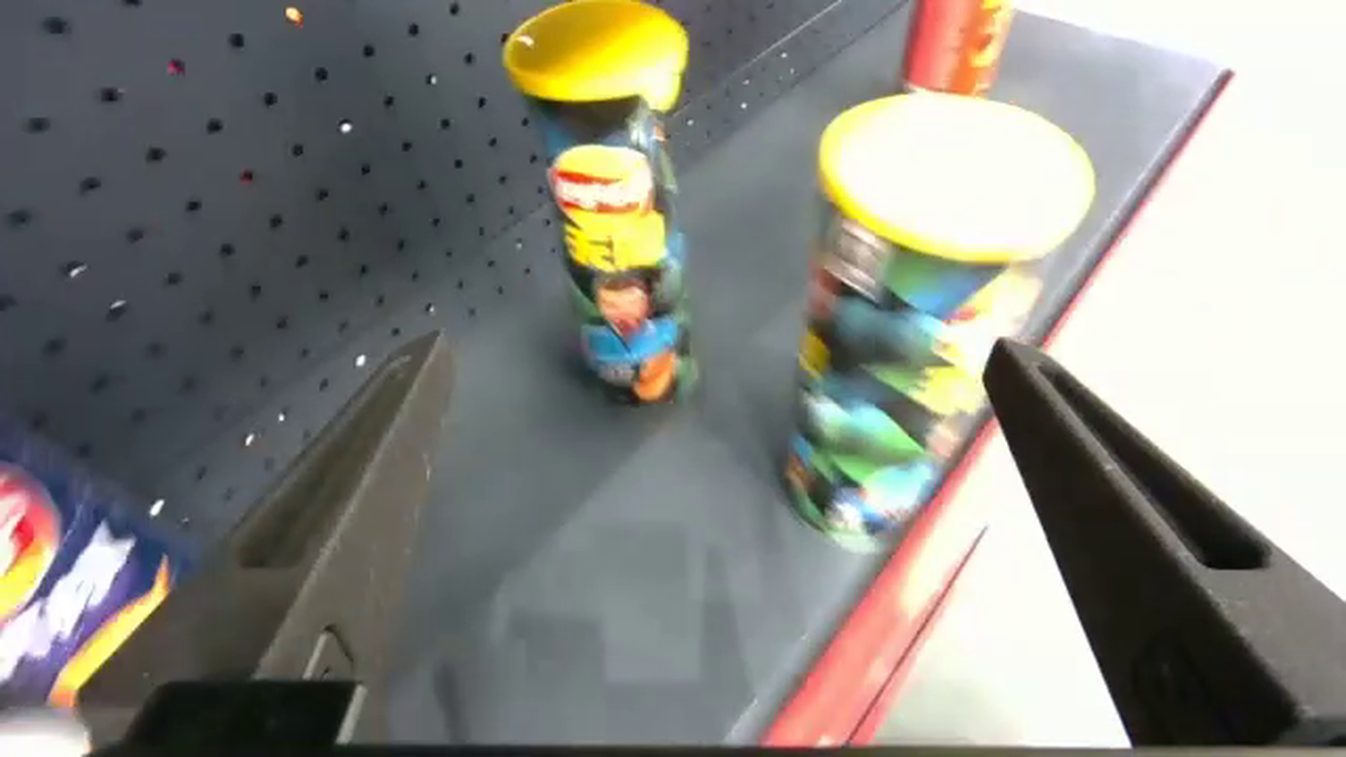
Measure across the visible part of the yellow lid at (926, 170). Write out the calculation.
Physical size ≈ 7.6 cm
Edges: (822, 150), (1088, 203)
Apparent size = √((1088 - 822)² + (203 - 150)²) = 271 px
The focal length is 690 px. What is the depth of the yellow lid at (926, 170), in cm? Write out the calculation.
Distance from the camera = focal length × physical size / apparent size = 690 × 7.6 / 271 = 19.4 cm
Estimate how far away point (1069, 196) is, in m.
0.195
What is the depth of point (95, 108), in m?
0.269
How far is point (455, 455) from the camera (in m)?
0.400
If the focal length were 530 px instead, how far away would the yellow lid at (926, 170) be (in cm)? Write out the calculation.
Distance from the camera = focal length × physical size / apparent size = 530 × 7.6 / 271 = 14.9 cm
